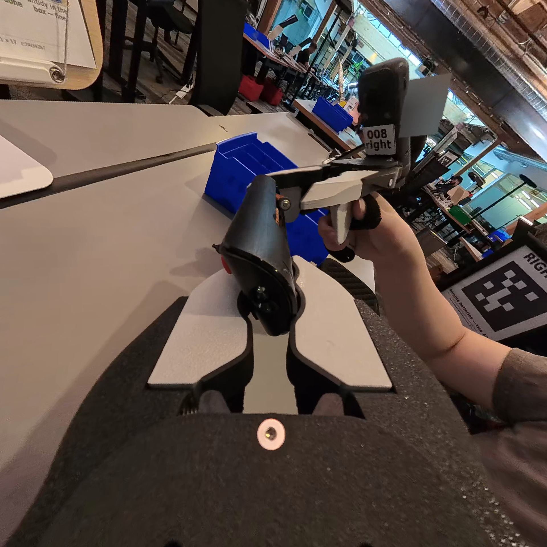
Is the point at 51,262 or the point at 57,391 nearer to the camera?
the point at 57,391

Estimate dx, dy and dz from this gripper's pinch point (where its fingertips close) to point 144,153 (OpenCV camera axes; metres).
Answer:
(-0.247, -0.222, 0.296)

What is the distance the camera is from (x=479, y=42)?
379.3 centimetres

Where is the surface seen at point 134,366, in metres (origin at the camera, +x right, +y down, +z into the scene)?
(-0.040, 0.027, 0.067)

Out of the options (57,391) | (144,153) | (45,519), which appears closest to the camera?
(45,519)

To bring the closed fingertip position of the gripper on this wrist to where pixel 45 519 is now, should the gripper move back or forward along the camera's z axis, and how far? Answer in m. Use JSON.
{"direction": "back", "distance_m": 0.104}

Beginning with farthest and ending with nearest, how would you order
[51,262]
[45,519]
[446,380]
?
[446,380] → [51,262] → [45,519]

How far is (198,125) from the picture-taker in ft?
2.121

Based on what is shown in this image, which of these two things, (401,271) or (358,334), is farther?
(401,271)

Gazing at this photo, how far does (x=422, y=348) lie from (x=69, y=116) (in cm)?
70.5

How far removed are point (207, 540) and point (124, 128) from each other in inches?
23.73

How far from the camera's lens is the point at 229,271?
0.327 ft

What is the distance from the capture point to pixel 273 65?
371.4 cm

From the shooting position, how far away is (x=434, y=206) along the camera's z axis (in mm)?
4171

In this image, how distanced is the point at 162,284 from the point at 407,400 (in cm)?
30.1

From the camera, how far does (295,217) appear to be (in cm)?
28.1

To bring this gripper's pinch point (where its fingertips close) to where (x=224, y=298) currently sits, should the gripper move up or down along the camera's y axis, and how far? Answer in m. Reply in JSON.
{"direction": "down", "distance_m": 0.018}

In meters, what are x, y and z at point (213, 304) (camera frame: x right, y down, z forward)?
(-0.024, 0.012, 0.090)

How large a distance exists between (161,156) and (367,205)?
0.435m

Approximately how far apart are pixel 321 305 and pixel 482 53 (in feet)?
20.927

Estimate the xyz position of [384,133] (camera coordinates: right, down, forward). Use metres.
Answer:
(0.117, -0.147, 0.241)

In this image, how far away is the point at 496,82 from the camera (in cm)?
412.5

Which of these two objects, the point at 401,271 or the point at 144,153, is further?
the point at 144,153

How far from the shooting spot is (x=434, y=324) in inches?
13.65

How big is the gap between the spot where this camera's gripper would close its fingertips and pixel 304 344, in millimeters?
77

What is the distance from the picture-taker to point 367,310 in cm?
9.0

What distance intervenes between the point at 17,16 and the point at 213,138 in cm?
49.5
